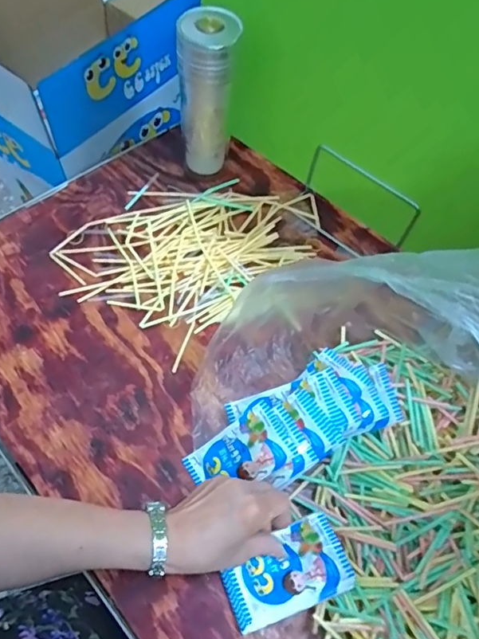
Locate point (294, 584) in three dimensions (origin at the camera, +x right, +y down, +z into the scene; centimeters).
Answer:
(4.9, 23.9, 42.4)

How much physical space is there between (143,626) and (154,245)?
41.9cm

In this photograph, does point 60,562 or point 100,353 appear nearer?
point 60,562

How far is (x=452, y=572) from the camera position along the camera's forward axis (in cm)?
40.7

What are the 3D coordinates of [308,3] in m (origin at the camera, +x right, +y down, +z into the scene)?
(0.092, -0.427, 0.724)

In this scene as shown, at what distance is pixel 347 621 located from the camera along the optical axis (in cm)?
39.9

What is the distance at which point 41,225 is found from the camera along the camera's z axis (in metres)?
0.632

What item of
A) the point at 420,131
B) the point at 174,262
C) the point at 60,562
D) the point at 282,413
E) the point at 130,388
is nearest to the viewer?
the point at 60,562

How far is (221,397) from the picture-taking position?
522 millimetres

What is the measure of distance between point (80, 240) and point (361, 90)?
542 millimetres

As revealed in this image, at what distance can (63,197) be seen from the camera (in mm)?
655

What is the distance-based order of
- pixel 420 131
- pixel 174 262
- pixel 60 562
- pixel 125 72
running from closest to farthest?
1. pixel 60 562
2. pixel 174 262
3. pixel 125 72
4. pixel 420 131

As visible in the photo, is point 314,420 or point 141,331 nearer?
point 314,420

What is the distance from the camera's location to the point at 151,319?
1.863 feet

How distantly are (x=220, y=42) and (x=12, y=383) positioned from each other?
0.421 m

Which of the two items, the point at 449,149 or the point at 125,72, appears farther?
the point at 449,149

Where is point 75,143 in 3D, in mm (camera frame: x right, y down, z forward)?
(-236, -249, 717)

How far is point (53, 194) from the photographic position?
656mm

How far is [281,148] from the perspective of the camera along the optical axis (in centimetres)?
89.9

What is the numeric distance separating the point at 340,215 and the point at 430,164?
14.73 inches

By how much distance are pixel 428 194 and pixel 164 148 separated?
545mm

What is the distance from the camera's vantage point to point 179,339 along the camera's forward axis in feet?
1.835

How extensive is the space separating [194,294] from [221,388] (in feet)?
0.413
